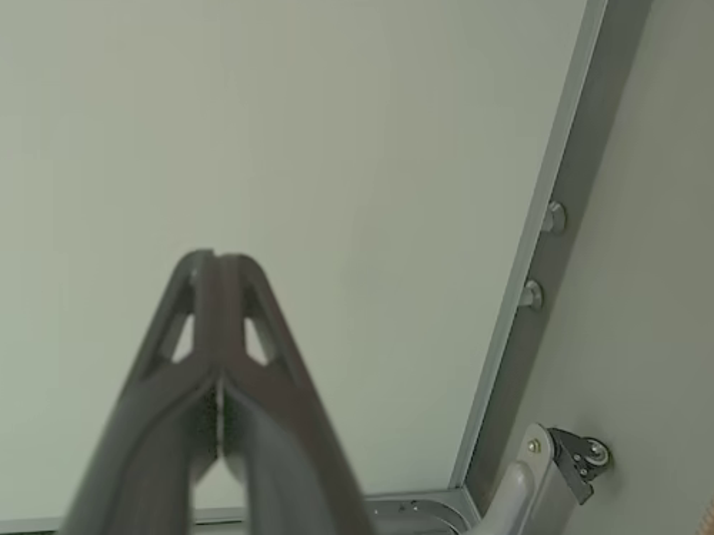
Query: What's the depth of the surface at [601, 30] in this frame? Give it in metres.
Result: 0.75 m
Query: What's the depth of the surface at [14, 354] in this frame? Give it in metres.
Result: 0.72 m
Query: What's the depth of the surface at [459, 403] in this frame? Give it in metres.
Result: 0.94 m
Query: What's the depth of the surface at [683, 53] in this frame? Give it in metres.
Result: 0.69 m
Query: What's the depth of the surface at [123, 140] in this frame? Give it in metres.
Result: 0.63 m
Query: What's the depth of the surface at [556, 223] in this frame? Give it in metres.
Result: 0.87 m
